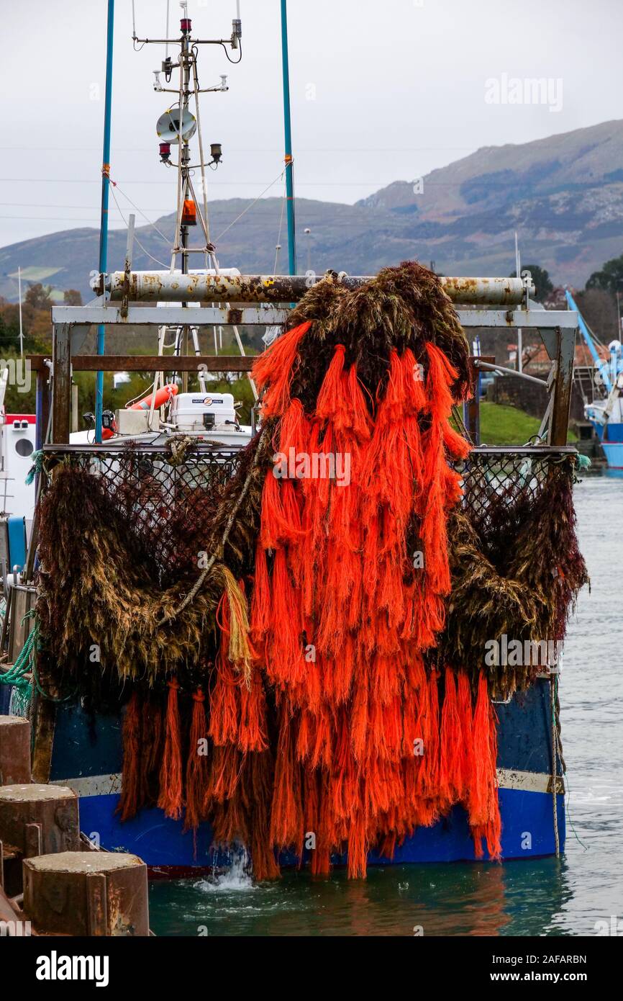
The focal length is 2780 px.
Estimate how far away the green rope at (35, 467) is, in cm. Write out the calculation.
Opposite edges: (39, 450), (30, 484)
True span: about 22.1 cm
Apparent span = sqrt((39 - 30)^2 + (484 - 450)^2) = 35 px
Distance from the camera = focal length * true span / apparent span = 2780 * 22.1 / 35 = 1755.4 cm
